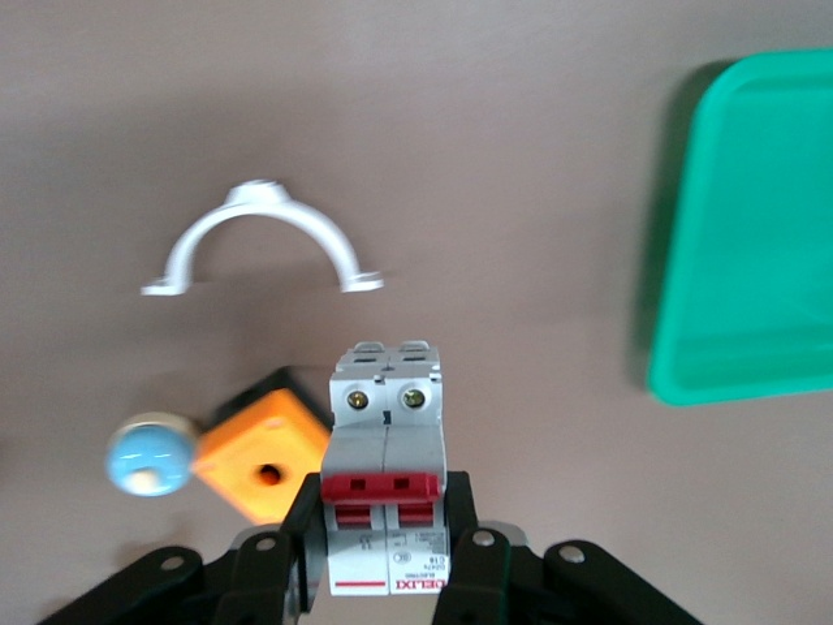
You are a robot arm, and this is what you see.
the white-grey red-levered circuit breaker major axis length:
0.084 meters
